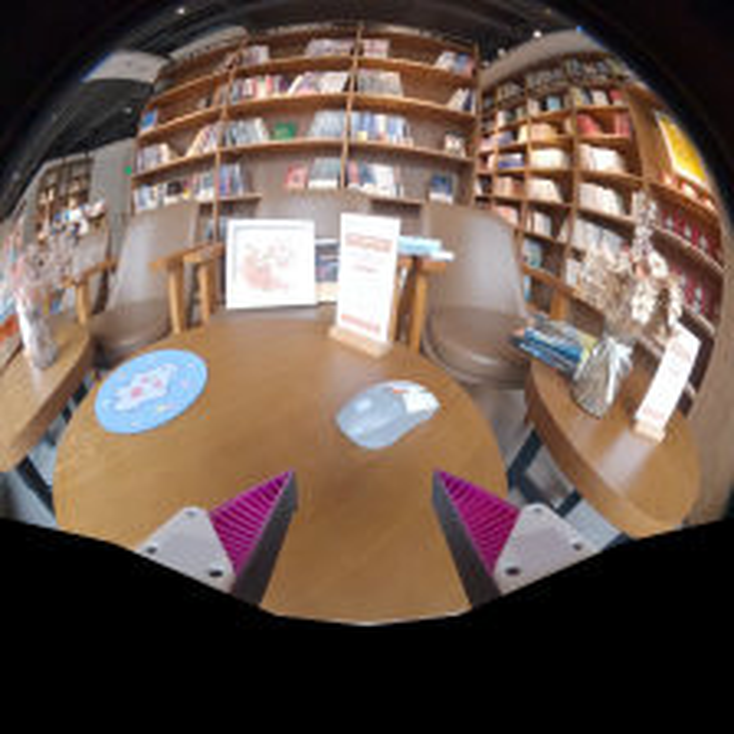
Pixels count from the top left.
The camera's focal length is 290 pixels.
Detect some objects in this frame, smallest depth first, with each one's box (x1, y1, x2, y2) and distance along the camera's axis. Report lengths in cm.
1. gray computer mouse: [338, 380, 439, 449]; 30.1 cm
2. blue round mouse pad: [95, 351, 206, 433]; 32.6 cm
3. white sign with wooden base: [328, 213, 400, 357]; 40.1 cm
4. brown leather chair: [75, 200, 200, 370]; 76.0 cm
5. white framed picture: [226, 220, 318, 308]; 82.8 cm
6. brown leather chair: [203, 190, 370, 321]; 93.8 cm
7. brown leather chair: [419, 203, 531, 390]; 101.2 cm
8. book: [272, 121, 295, 141]; 142.4 cm
9. book: [442, 131, 465, 157]; 143.6 cm
10. book: [429, 174, 455, 203]; 166.7 cm
11. book: [285, 167, 308, 190]; 167.4 cm

